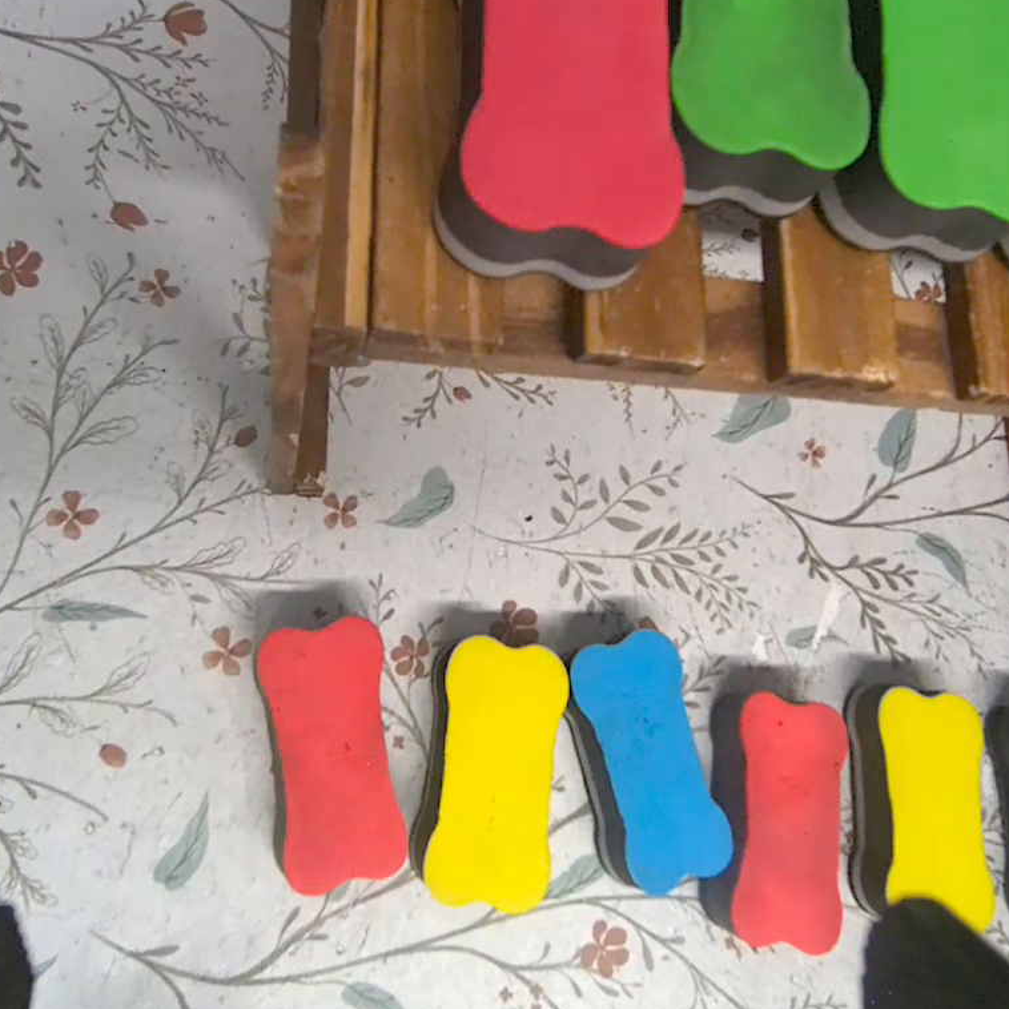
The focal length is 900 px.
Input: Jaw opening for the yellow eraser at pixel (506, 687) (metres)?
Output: I'd estimate 0.033 m.
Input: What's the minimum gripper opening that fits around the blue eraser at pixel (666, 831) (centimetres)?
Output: Somewhere near 3.5 cm.
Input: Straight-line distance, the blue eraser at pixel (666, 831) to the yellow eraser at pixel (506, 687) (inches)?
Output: ~2.5 in
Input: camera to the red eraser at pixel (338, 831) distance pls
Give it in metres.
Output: Approximately 0.253 m.
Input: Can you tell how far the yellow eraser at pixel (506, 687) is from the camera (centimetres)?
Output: Maybe 27.2 cm.
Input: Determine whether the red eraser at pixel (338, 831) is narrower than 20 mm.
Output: No
